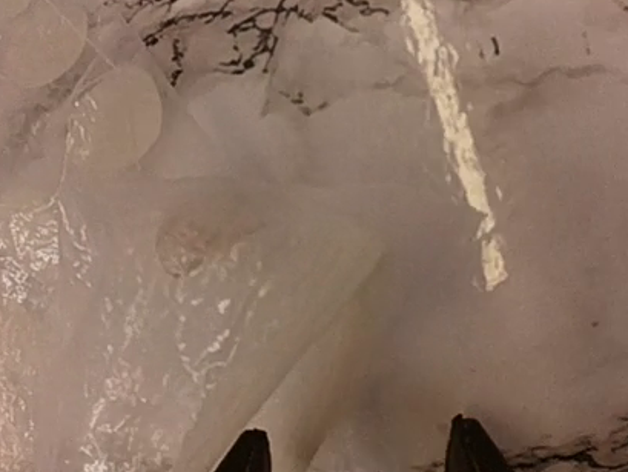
How far back from the lens is the spot at pixel (275,468), in inches? Spell it out.
Answer: Five inches
Which object lies further away from the lens, the spot at pixel (380,197) or the spot at pixel (106,357)?
Answer: The spot at pixel (106,357)
When you look at this photo, can you tell me which of the two, the spot at pixel (26,471) or the spot at pixel (467,445), is positioned farther away from the camera that took it?
Answer: The spot at pixel (26,471)
Out of the spot at pixel (102,265) and the spot at pixel (13,443), which is closer in?
Answer: The spot at pixel (102,265)
How far apart are the spot at pixel (26,471) and the spot at pixel (102,265) in real space, point to point, in inches? Spell it out.
Answer: Four inches
Next, the distance between the spot at pixel (13,443) and the spot at pixel (275,468). Measure in inches. Spell it out.
Answer: Four inches
